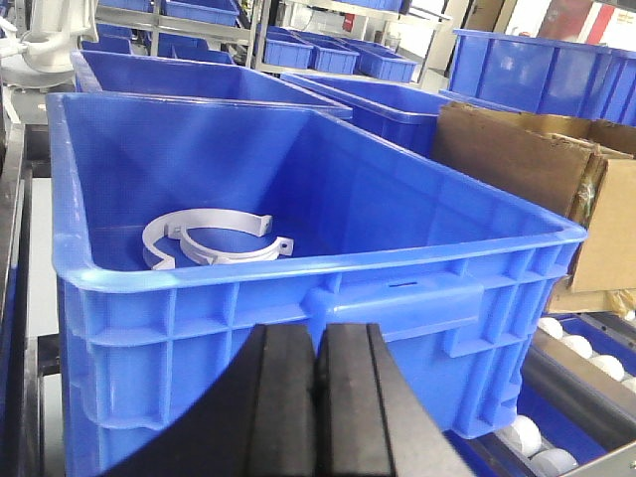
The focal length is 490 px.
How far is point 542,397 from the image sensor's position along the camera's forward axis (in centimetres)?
45.6

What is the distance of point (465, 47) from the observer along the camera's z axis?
4.260ft

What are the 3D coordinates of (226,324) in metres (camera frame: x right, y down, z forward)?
(-0.039, 0.051, 0.233)

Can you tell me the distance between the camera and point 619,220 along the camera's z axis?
0.547 metres

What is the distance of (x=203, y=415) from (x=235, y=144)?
1.861 ft

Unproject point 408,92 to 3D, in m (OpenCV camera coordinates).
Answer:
(0.254, -0.317, 1.249)

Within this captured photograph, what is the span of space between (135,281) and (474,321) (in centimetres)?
19.9

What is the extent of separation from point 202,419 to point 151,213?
55.8 cm

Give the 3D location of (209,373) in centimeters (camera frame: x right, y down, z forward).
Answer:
(-4.9, 7.7, 24.4)

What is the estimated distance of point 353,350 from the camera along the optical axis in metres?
0.099

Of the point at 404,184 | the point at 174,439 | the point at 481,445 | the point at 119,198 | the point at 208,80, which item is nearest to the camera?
the point at 174,439

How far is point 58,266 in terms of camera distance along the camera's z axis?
0.206 m

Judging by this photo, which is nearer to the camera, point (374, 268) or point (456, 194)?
point (374, 268)

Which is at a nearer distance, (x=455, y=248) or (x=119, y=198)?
(x=455, y=248)

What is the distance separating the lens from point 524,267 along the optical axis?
1.024 ft

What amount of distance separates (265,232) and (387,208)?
17.9 centimetres

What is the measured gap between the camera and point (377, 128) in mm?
814

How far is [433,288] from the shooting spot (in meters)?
0.275

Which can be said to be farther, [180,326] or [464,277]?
[464,277]

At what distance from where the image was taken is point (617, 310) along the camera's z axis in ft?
2.006

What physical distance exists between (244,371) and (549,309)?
1.881ft

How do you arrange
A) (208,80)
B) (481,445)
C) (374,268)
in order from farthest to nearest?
(208,80), (481,445), (374,268)

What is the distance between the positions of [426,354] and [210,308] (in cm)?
15.3
